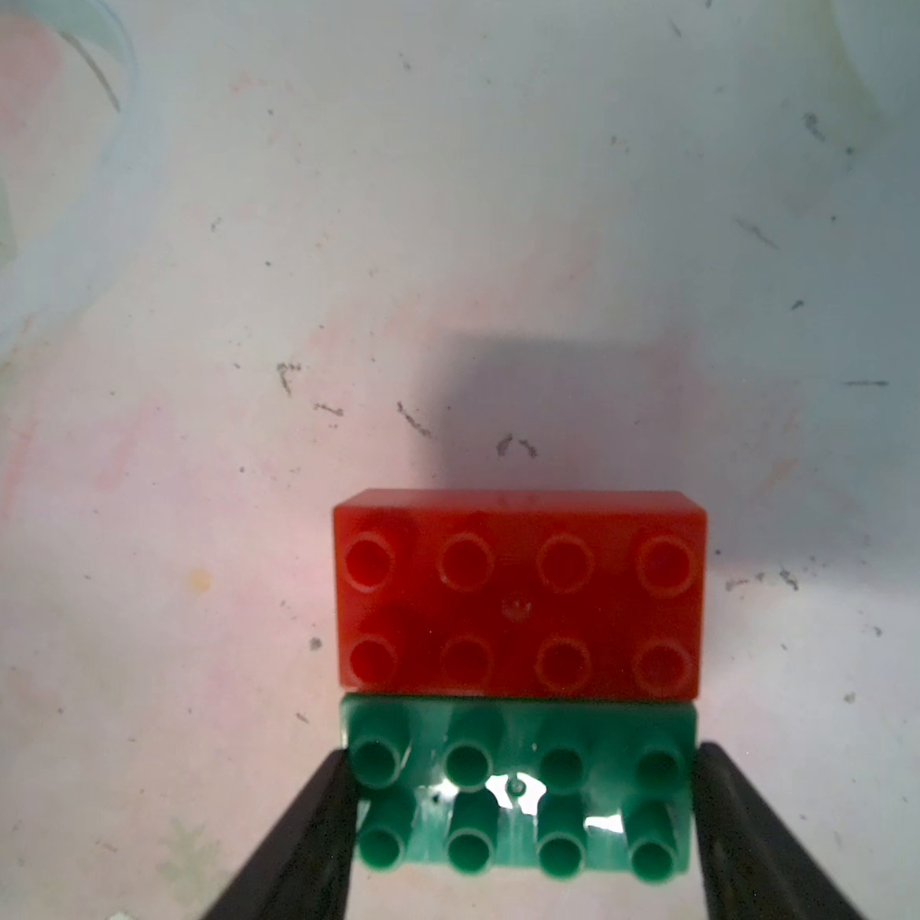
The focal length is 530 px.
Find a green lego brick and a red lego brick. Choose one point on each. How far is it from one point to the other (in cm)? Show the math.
Green lego brick: pixel (553, 787), depth ~ 8.6 cm
Red lego brick: pixel (500, 594), depth ~ 8.5 cm
Gap across the image ~ 3.0 cm
Depth gap = 8.6 - 8.5 = 0.1 cm
Straight-line distance = sqrt(gap across the image**2 + depth gap**2) = sqrt(3.0**2 + 0.1**2) = 3.0 cm
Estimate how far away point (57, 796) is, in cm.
14.9
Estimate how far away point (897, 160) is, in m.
0.111
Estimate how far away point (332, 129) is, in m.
0.117
